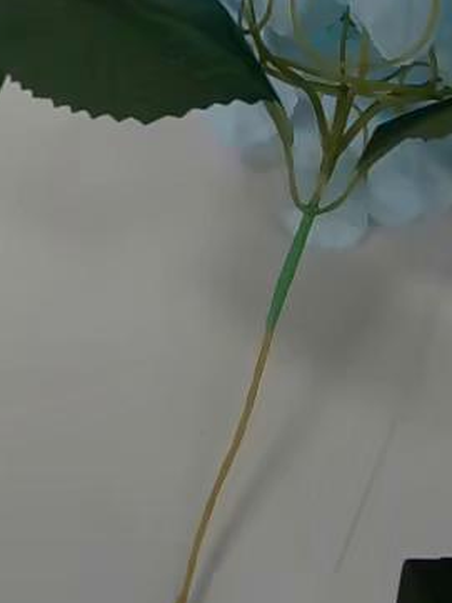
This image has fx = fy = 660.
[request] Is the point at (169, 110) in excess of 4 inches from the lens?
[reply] yes
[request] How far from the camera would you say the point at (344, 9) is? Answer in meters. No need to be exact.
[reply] 0.17 meters
